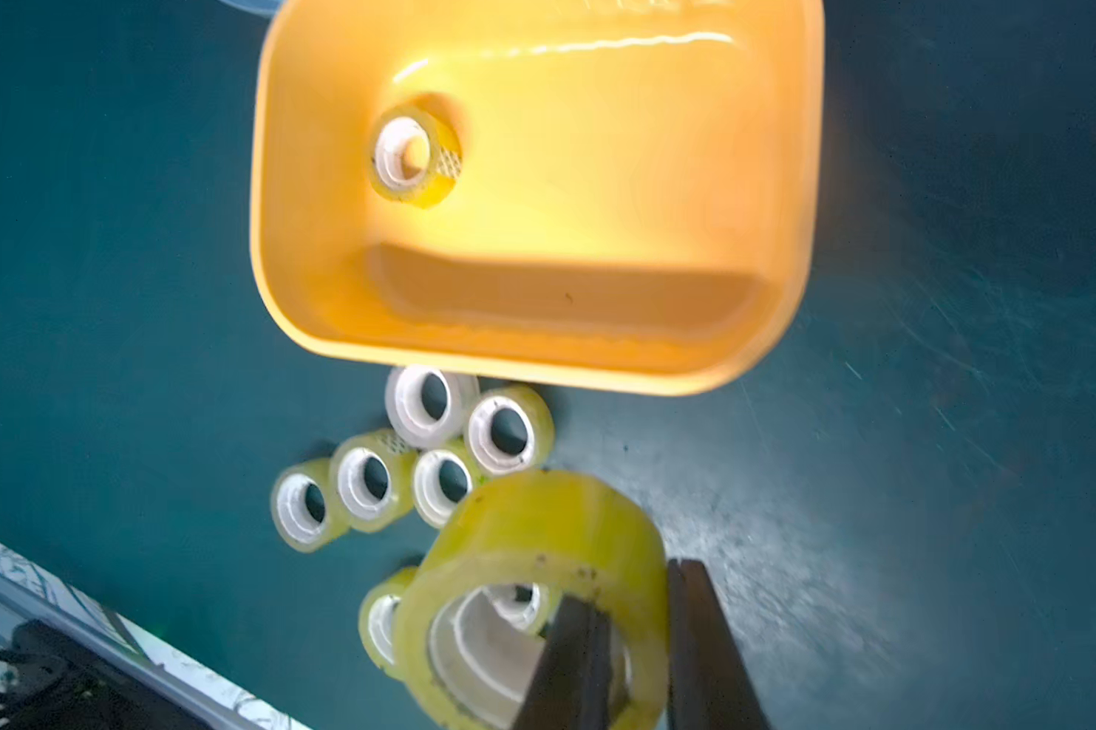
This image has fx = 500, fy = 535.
the tape roll at <373, 510> width (real) (mm) ... 49
